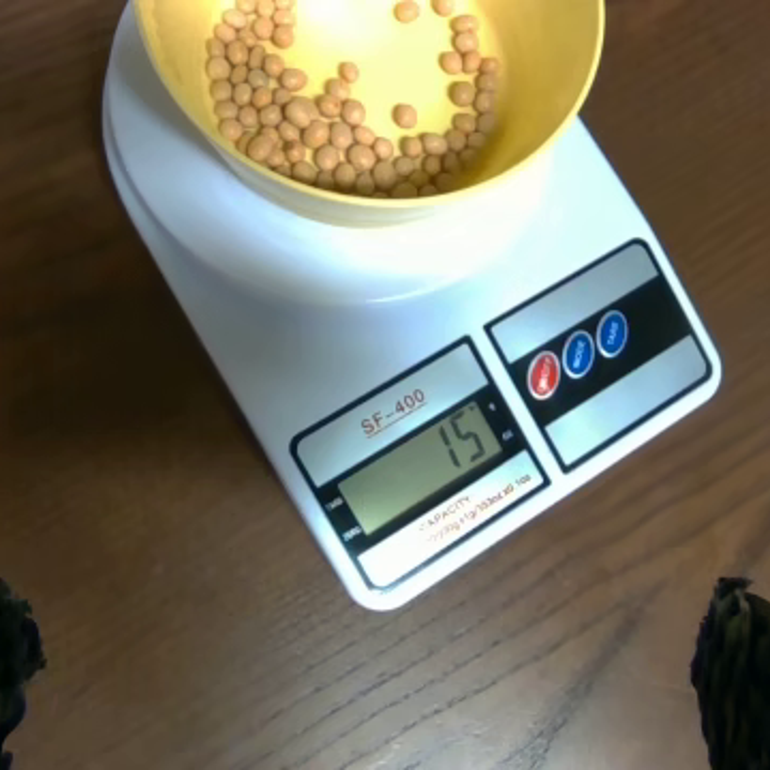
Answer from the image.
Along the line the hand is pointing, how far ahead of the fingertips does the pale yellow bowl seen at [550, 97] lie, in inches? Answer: approx. 5.2 in
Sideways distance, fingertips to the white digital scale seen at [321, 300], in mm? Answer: left by 15 mm
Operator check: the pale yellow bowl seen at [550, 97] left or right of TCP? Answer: right
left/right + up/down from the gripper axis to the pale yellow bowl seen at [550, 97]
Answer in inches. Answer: right by 1.9 in, up by 2.4 in
